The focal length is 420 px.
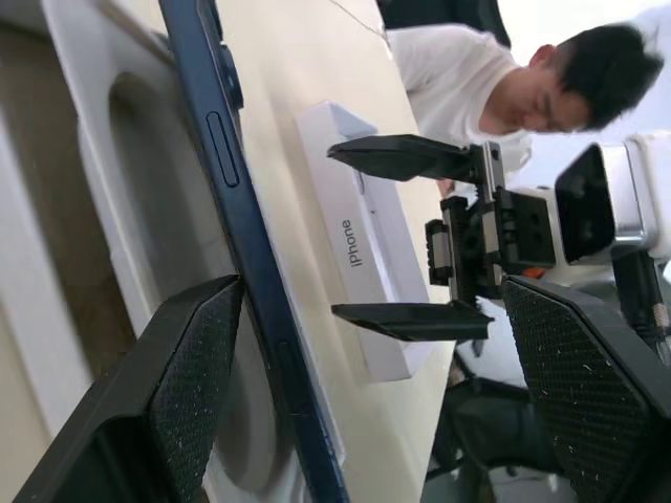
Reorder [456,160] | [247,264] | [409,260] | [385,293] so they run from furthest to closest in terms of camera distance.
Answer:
[409,260]
[385,293]
[456,160]
[247,264]

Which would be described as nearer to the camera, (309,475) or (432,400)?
(309,475)

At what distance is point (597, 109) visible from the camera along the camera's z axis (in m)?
0.792

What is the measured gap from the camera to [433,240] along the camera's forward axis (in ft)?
0.747

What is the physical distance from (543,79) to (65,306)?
3.117 ft

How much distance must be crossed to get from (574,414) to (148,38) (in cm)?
15.5

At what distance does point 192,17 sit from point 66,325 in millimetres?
86

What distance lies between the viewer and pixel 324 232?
0.276 m

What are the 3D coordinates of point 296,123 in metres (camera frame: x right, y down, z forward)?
(-0.028, -0.089, 0.286)

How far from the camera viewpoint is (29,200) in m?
0.107

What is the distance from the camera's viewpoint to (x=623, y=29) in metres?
0.776

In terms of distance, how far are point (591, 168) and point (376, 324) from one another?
10.3 centimetres

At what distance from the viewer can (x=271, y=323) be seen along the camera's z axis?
0.101m

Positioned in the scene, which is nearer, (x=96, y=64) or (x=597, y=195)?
(x=96, y=64)

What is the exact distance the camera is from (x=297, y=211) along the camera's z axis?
25.4cm

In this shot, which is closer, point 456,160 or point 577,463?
point 577,463

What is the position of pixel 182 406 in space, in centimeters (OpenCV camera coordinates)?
(-2.5, 2.5, 6.6)

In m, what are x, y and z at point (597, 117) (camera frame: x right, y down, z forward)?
(0.505, -0.260, 0.797)

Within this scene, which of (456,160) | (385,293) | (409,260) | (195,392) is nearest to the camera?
(195,392)

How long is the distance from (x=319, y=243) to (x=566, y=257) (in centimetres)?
14.1

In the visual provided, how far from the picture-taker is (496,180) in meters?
0.199

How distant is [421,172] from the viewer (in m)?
0.213

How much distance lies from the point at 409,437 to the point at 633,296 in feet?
0.642
